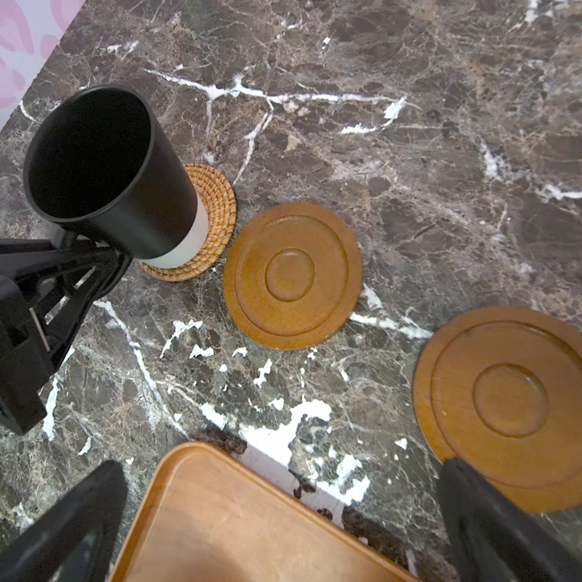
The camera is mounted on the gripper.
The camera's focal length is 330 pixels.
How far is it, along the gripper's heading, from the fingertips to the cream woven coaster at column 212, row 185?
24.0 cm
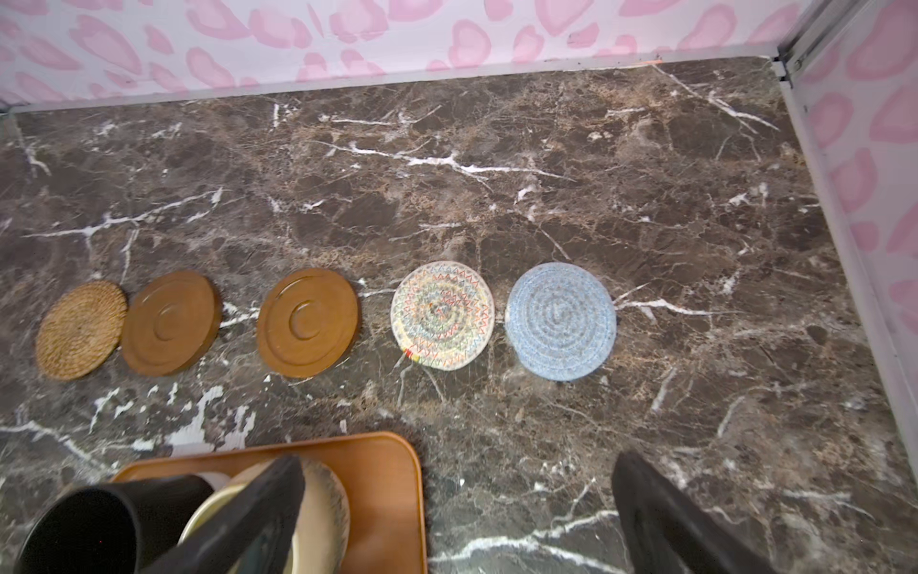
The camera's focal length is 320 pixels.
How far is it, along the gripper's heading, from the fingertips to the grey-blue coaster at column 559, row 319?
20.2 cm
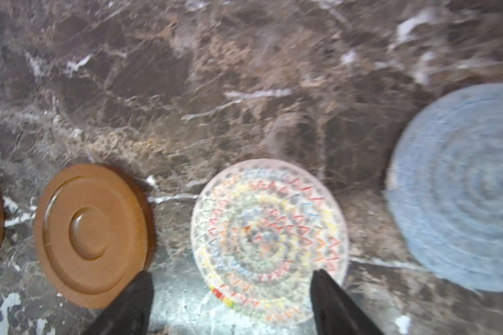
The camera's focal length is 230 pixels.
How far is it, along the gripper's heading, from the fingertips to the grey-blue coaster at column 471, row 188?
4.4 cm
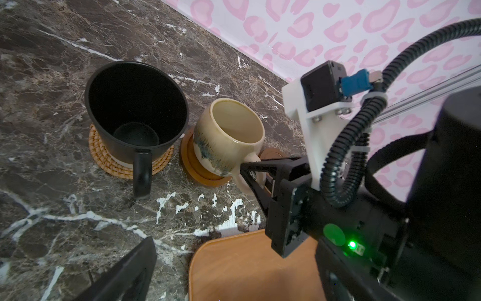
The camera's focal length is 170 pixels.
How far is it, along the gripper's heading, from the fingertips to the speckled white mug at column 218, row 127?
13.5 cm
